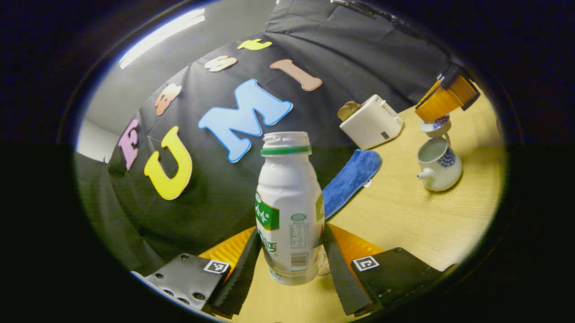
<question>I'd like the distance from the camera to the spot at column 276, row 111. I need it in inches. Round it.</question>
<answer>23 inches</answer>
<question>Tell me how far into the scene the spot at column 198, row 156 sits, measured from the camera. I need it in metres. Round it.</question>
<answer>0.56 metres</answer>
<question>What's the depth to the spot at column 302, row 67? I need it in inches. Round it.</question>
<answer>25 inches</answer>
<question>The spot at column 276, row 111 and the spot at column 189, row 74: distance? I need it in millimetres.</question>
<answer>762 millimetres</answer>
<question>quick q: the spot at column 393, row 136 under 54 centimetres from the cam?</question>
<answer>yes</answer>
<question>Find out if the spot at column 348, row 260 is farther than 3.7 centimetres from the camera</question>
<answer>yes</answer>
